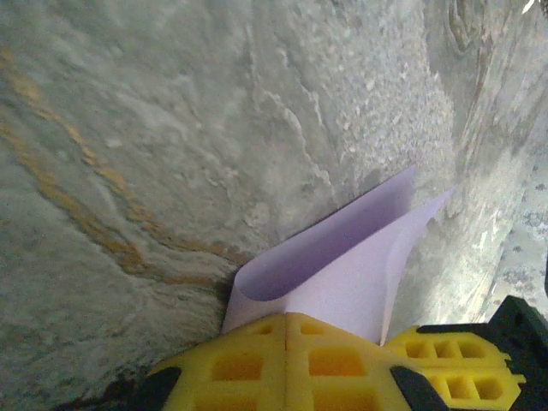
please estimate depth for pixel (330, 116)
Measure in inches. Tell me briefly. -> Pixel (330, 116) sits 3.2 in from the camera.
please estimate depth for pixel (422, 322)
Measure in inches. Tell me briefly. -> Pixel (422, 322) sits 9.3 in from the camera.
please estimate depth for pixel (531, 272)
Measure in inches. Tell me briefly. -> Pixel (531, 272) sits 22.8 in from the camera.
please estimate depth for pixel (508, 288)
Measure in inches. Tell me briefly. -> Pixel (508, 288) sits 24.1 in from the camera.
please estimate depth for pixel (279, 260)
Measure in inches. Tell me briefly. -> Pixel (279, 260) sits 3.3 in from the camera.
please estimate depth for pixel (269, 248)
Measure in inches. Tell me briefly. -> Pixel (269, 248) sits 3.1 in from the camera.
